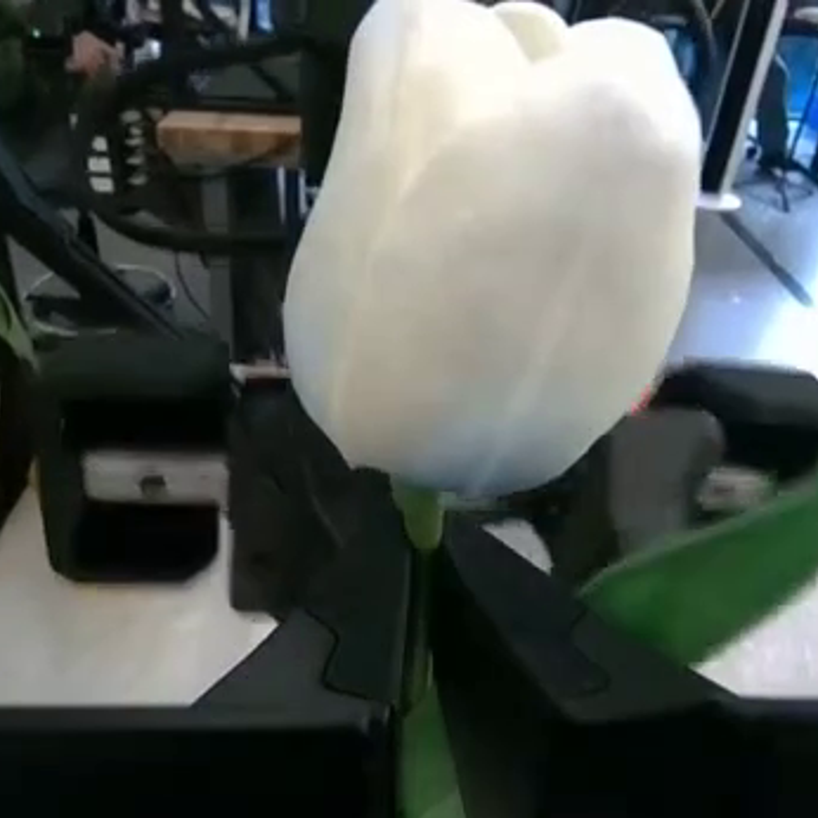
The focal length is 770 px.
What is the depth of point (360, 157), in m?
0.084
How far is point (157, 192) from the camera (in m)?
1.633
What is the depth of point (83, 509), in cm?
15.9
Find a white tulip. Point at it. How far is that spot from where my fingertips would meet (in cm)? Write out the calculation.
Where the fingertips would meet: at (431, 551), depth: about 10.9 cm
White tulip: at (490, 273), depth: about 8.0 cm
Ahead = object depth - fingertip depth = 8.0 - 10.9 = -2.9 cm
Right of the fingertips: about 0.3 cm
Down from the fingertips: about -3.4 cm
Distance = sqrt(ahead^2 + right^2 + down^2) = sqrt((-2.9)^2 + 0.3^2 + (-3.4)^2) = 4.5 cm
